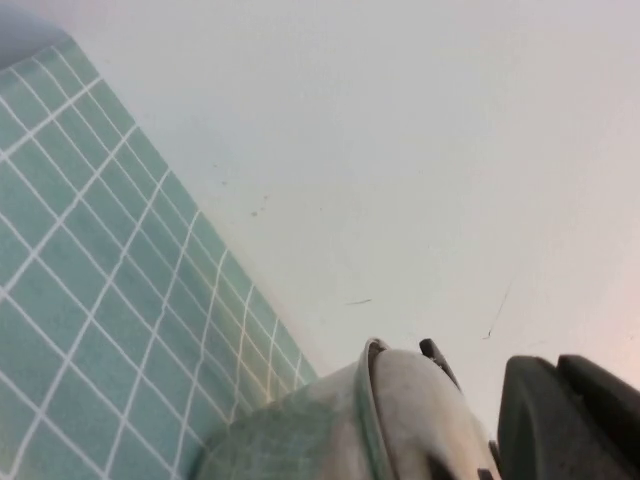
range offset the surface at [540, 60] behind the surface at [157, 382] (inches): 5.3
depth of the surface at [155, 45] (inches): 21.8
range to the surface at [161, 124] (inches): 23.1
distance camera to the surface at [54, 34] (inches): 21.6
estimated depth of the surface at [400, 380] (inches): 14.8
